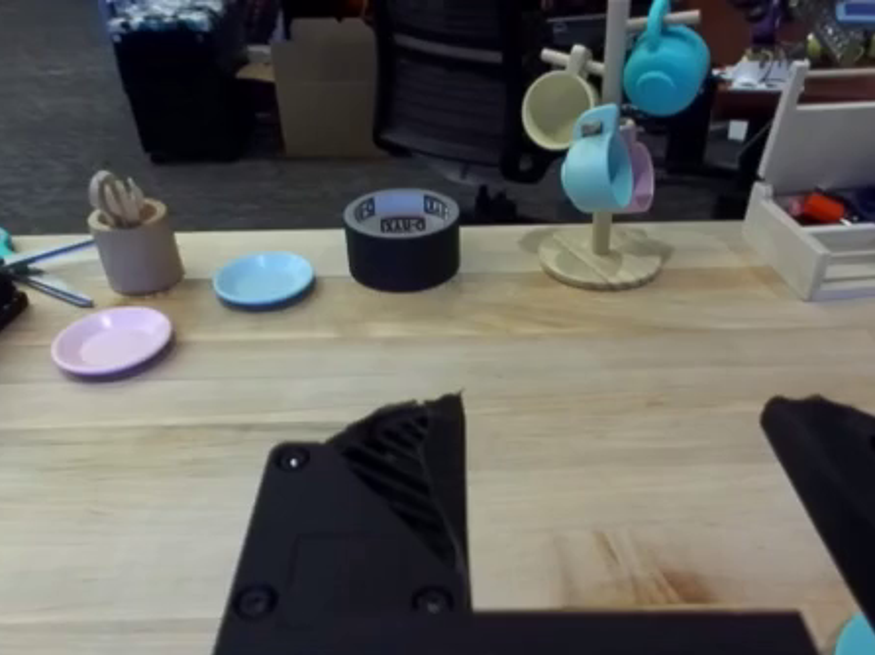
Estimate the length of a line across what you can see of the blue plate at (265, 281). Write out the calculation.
Actual size ≈ 7.9 cm
Edges: (214, 279), (312, 279)
Size in the image = 312 − 214 = 98 px
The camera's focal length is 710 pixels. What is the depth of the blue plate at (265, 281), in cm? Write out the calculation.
Distance from the camera = focal length × actual size / size in the image = 710 × 7.9 / 98 = 57.2 cm
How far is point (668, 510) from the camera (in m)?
0.385
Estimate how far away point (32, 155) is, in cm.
325.0
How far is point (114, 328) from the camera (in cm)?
52.6
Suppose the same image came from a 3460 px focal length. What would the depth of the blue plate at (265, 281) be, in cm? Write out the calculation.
Distance from the camera = focal length × actual size / size in the image = 3460 × 7.9 / 98 = 278.9 cm
